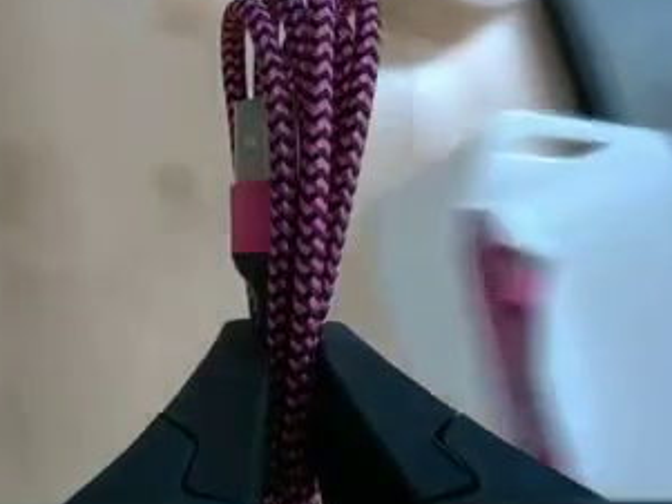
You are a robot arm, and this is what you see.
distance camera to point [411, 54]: 39.6 centimetres.
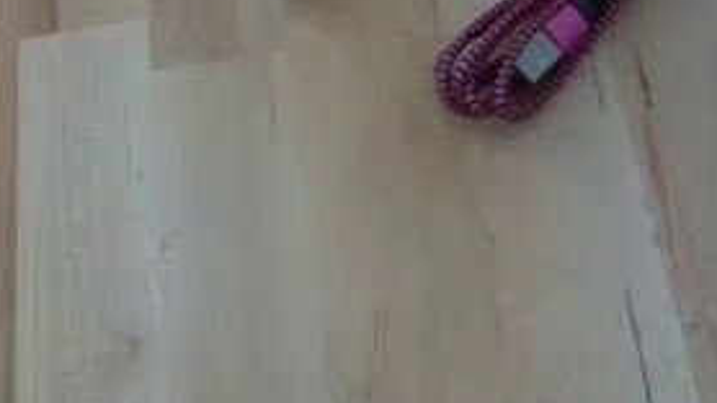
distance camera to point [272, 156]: 25.0 centimetres.
